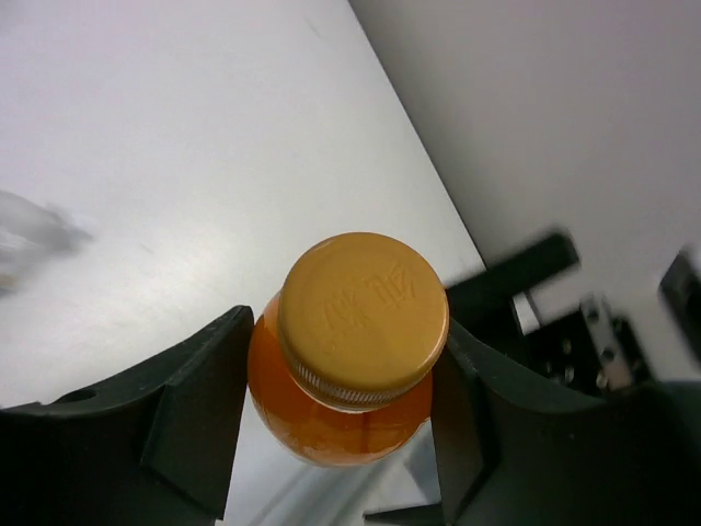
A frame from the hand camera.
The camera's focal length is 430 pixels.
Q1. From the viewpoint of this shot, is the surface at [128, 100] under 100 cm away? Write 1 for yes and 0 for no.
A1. 1

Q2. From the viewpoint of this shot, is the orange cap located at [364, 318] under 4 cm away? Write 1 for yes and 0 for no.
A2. 0

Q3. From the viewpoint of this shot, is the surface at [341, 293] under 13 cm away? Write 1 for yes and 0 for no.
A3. 1

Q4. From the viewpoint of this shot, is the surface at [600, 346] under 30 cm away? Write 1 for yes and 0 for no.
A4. 1

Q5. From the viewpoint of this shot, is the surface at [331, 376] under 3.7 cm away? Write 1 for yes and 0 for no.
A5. 0

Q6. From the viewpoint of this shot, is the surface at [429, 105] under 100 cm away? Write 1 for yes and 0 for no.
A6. 1

